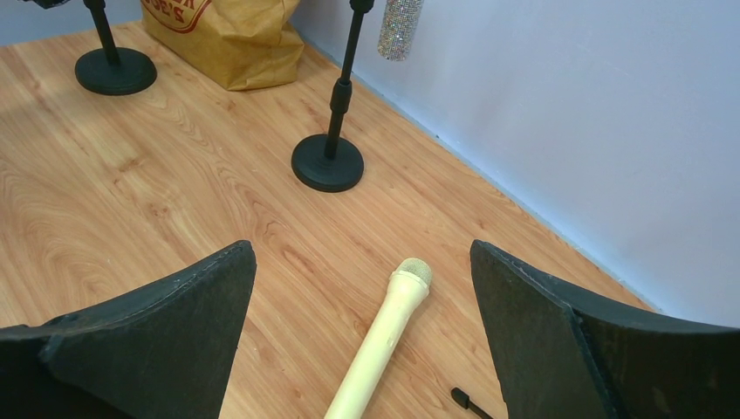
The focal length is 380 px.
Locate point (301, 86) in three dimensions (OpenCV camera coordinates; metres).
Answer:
(-0.117, -0.218, 0.676)

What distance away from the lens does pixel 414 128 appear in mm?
672

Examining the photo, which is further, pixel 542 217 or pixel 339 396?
pixel 542 217

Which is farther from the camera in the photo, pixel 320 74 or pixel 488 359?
pixel 320 74

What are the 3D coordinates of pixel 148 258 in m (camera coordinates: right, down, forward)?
(-0.248, 0.059, 0.425)

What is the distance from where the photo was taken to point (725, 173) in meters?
0.438

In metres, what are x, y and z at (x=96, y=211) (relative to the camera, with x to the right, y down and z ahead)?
(-0.324, 0.005, 0.445)

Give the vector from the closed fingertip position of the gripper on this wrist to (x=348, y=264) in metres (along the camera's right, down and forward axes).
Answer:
(-0.017, 0.054, 0.328)

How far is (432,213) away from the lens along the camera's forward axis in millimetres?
562

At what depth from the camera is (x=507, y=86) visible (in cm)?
56.5

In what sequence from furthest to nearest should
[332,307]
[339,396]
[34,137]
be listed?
[34,137] > [332,307] > [339,396]

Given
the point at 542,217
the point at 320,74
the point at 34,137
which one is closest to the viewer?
the point at 34,137

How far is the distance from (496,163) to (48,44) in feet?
2.499

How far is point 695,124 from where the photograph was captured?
1.429 ft

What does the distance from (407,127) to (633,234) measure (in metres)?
0.388

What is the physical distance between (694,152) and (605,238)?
0.564 feet

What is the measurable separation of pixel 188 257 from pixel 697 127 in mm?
616

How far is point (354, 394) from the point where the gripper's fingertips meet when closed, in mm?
265

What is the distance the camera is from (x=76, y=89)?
0.555m

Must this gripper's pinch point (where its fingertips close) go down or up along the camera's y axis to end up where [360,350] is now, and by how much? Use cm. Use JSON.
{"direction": "down", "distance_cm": 13.2}

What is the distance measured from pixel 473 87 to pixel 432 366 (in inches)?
16.79

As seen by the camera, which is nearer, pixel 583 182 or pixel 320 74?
pixel 583 182

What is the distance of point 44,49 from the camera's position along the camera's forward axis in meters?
0.590

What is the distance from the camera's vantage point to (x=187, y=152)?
0.530 m

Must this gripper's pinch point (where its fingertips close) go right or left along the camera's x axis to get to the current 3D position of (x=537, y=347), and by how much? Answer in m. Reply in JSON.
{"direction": "right", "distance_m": 0.050}

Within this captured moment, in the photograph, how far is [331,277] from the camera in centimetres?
46.2

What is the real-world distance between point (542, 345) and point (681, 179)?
0.523m
